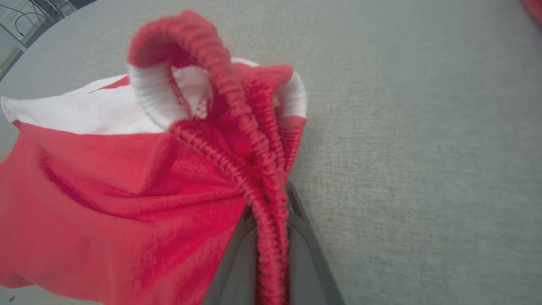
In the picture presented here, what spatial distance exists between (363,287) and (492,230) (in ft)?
0.18

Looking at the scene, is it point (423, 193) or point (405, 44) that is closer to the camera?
point (423, 193)

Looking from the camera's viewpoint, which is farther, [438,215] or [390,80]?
[390,80]

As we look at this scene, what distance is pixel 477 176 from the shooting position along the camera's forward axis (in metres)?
0.08

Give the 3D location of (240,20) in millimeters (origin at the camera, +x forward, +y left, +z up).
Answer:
(176, 26, 127)

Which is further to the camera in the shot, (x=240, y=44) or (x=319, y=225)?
(x=240, y=44)

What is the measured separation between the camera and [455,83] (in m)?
0.10

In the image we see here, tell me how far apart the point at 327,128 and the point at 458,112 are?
5.9 centimetres

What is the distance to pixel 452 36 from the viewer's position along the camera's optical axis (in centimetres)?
10.4

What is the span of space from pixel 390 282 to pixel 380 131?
0.07 m

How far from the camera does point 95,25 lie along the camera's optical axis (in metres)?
0.27

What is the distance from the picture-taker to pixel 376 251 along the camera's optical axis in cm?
8.8

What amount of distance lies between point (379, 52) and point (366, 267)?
11.3 centimetres

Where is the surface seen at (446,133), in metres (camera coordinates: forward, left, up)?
(0.091, -0.079, 0.016)

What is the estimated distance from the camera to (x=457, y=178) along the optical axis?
85 millimetres

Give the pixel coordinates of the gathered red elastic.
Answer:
(266,165)

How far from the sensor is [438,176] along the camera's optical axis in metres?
0.09

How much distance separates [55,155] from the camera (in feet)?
0.52
